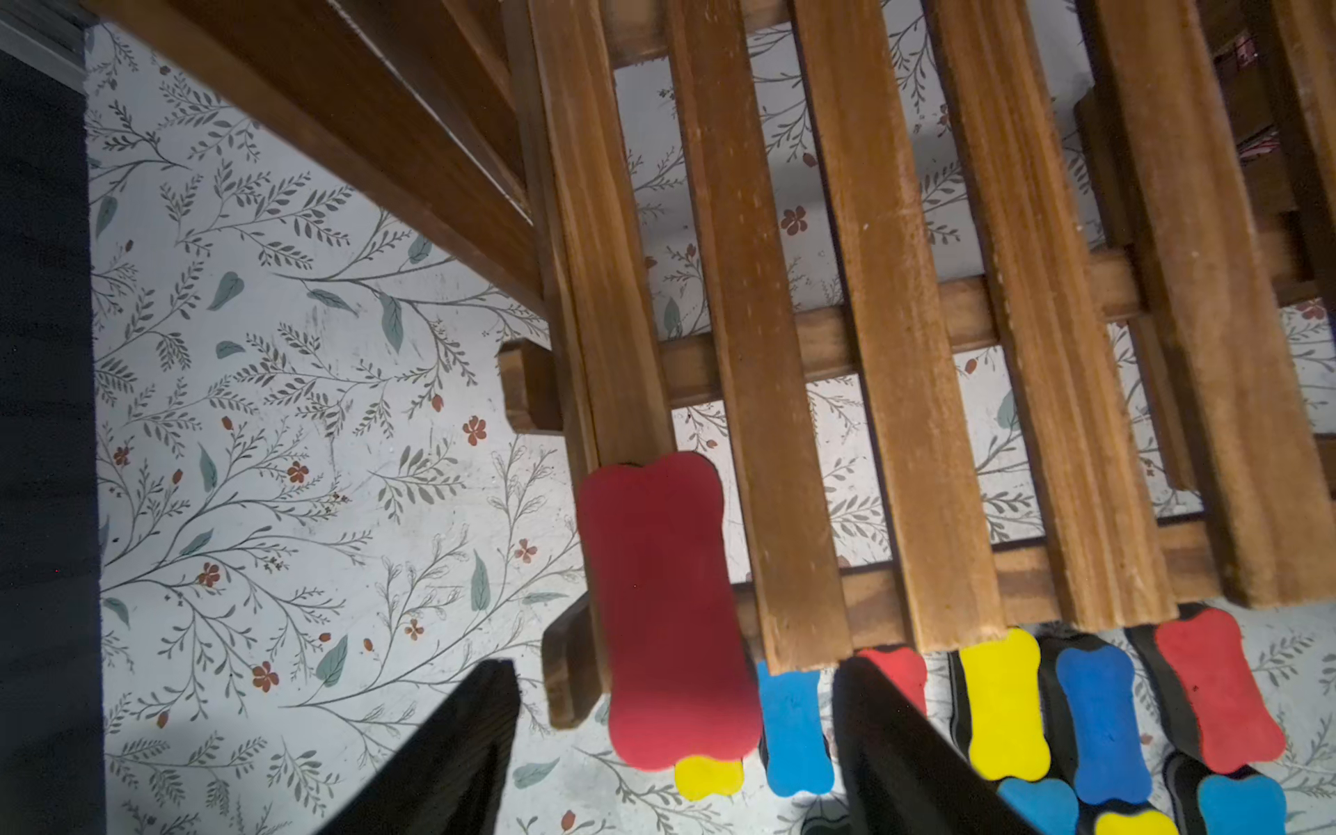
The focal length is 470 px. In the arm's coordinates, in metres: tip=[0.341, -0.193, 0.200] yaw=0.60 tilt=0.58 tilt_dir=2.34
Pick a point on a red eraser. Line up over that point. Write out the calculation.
Red eraser: at (684, 708)
Going straight down, the gripper lands at: (673, 655)
Offset right in the image ≈ 0.003 m
Offset up in the image ≈ -0.012 m
Image right, in the arm's axes = (cos(yaw), sin(yaw)) = (cos(0.60), sin(0.60)) = (0.825, 0.565)
Image up, in the arm's axes = (-sin(yaw), cos(yaw)) = (-0.565, 0.825)
Move = offset right · image right + offset up · image up = 0.003 · (0.825, 0.565) + (-0.012) · (-0.565, 0.825) = (0.009, -0.008) m
New position = tip + move = (0.341, -0.193) + (0.009, -0.008) = (0.350, -0.201) m
Length of the move = √(0.009² + (-0.008)²) = 0.012 m
Lined up before the move (within 0.02 m)? 0.012 < 0.02, so yes
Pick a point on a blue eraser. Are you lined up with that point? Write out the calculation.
Blue eraser: at (800, 769)
Going straight down, the gripper lands at: (673, 655)
Offset right in the image ≈ 0.053 m
Offset up in the image ≈ -0.110 m
Image right, in the arm's axes = (cos(yaw), sin(yaw)) = (cos(0.60), sin(0.60)) = (0.825, 0.565)
Image up, in the arm's axes = (-sin(yaw), cos(yaw)) = (-0.565, 0.825)
Move = offset right · image right + offset up · image up = 0.053 · (0.825, 0.565) + (-0.110) · (-0.565, 0.825) = (0.106, -0.061) m
New position = tip + move = (0.341, -0.193) + (0.106, -0.061) = (0.447, -0.254) m
Length of the move = √(0.106² + (-0.061)²) = 0.122 m
Lined up (within 0.02 m)? 0.122 ≥ 0.02, so no
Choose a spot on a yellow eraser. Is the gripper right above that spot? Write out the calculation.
Yellow eraser: at (1009, 749)
Going straight down, the gripper lands at: (673, 655)
Offset right in the image ≈ 0.157 m
Offset up in the image ≈ -0.093 m
Image right, in the arm's axes = (cos(yaw), sin(yaw)) = (cos(0.60), sin(0.60)) = (0.825, 0.565)
Image up, in the arm's axes = (-sin(yaw), cos(yaw)) = (-0.565, 0.825)
Move = offset right · image right + offset up · image up = 0.157 · (0.825, 0.565) + (-0.093) · (-0.565, 0.825) = (0.182, 0.012) m
New position = tip + move = (0.341, -0.193) + (0.182, 0.012) = (0.523, -0.181) m
Length of the move = √(0.182² + 0.012²) = 0.182 m
Lined up (within 0.02 m)? 0.182 ≥ 0.02, so no
